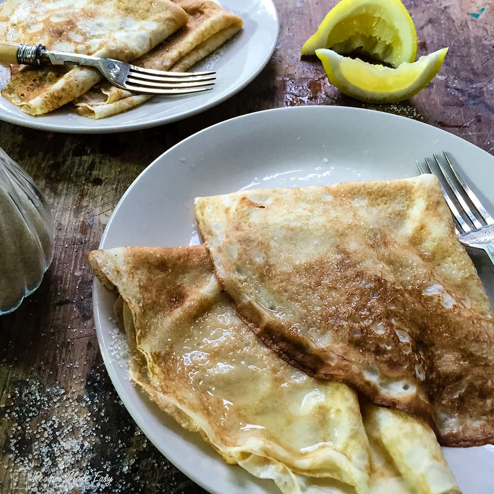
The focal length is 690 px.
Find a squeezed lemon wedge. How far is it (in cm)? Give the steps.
Location: (380, 76)
Endpoints: (327, 75), (433, 76)
Apparent size = sqrt((433 - 327)^2 + (76 - 75)^2) = 106 px
Physical size ≈ 6.0 cm
Depth = focal length * physical size / apparent size = 690 * 6.0 / 106 = 39.1 cm
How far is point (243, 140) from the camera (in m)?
0.359
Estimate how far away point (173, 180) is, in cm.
33.9
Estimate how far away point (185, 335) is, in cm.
29.6
